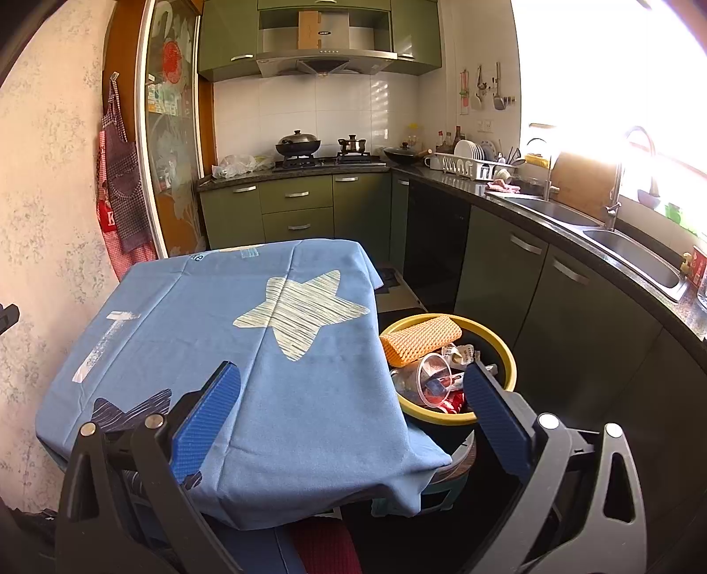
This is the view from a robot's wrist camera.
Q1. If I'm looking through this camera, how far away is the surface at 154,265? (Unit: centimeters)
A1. about 56.3 cm

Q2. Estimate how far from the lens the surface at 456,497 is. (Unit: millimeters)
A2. about 589 mm

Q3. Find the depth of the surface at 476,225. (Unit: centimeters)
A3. about 90.8 cm

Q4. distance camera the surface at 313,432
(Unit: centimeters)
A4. about 24.3 cm

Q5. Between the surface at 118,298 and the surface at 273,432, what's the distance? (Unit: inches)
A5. about 20.4 in

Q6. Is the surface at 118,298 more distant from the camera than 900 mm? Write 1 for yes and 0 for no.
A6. 0

